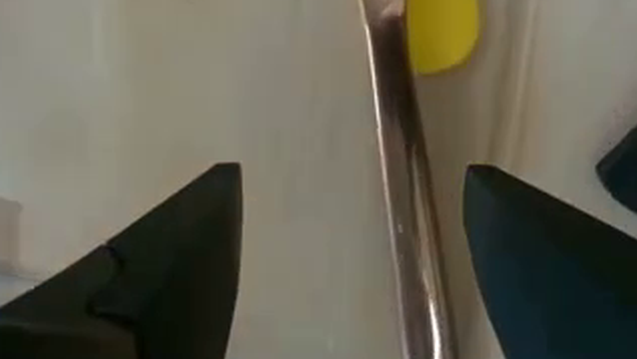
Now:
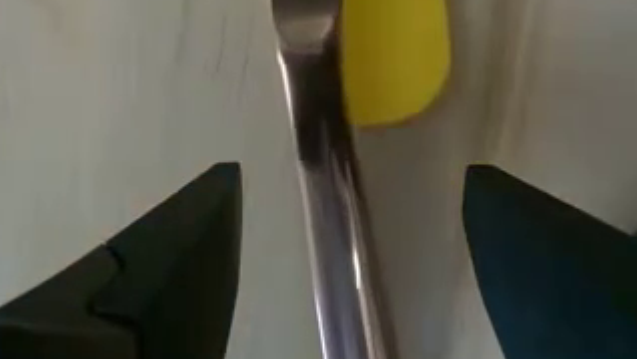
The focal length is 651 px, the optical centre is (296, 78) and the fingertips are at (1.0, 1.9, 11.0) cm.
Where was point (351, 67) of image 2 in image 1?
[414, 31]
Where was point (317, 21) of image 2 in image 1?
out of view
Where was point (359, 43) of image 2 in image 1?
[419, 13]
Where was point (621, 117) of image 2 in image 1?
[599, 66]
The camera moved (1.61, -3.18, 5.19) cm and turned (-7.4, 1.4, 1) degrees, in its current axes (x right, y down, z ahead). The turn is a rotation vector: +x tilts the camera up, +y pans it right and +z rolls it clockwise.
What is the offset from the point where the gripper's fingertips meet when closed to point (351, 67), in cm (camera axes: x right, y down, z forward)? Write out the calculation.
Match in image 1: (414, 31)
Lens distortion: small
Without the rotation = (414, 31) rotated by (7.4, -1.4, -1) degrees = (398, -56)
Parallax in y = -56 - 67 = -123 px
Pixels from centre = -56 - 78 = -134 px
Depth = (focal length × move down - pixels from centre × move ahead) / parallax = (651 × (-3.18) - (-134) × 5.19) / (-123) = (-2070.18 - (-695.46)) / (-123) = -1374.72 / (-123) = 11.2 cm
Right of the camera = (x - centre x) × depth / focal length = (351 - 296) × 11.2 / 651 = 0.9 cm
Down from the camera = (y - centre y) × depth / focal length = (67 - 78) × 11.2 / 651 = -0.2 cm
Offset = (right, down, depth) - fingertips = (0.9, -0.2, 11.2) - (1.0, 1.9, 11.0) = (-0.1, -2.1, 0.2) cm
Would the fingertips close on that exact spot? no
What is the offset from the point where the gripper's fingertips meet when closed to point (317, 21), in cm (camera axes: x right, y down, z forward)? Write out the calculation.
Match in image 1: out of view, so can't triangulate
Depth ≈ 11.0 cm
Right of the camera = (x - centre x) × depth / focal length = (317 - 296) × 11.0 / 651 = 0.4 cm
Down from the camera = (y - centre y) × depth / focal length = (21 - 78) × 11.0 / 651 = -1.0 cm
Offset = (right, down, depth) - fingertips = (0.4, -1.0, 11.0) - (1.0, 1.9, 11.0) = (-0.6, -2.9, 0.0) cm
Would the fingertips close on that exact spot? no
